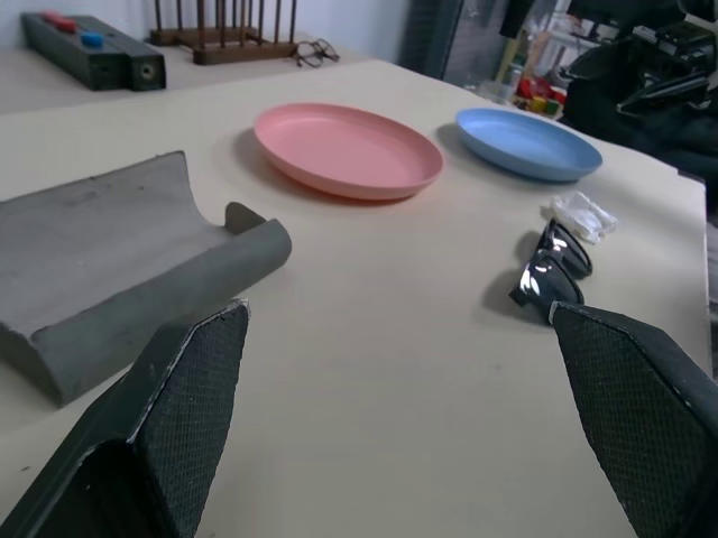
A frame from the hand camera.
please estimate depth for the spot at (655,500)
[centimetres] No need to be exact.
Answer: 7 cm
As seen in the photo, which lies farther from the camera: the spot at (496,119) or the spot at (637,481)?
a. the spot at (496,119)
b. the spot at (637,481)
Answer: a
What depth does the camera see the spot at (703,76) at?
a. 64 cm
b. 35 cm
c. 118 cm
Answer: b
From the camera, how far is the spot at (521,126)?
a. 448 cm
b. 231 cm
c. 119 cm
d. 61 cm
Answer: d
From the camera's point of view, is the spot at (84,59) more than 90 cm away?
a. No
b. Yes
Answer: a
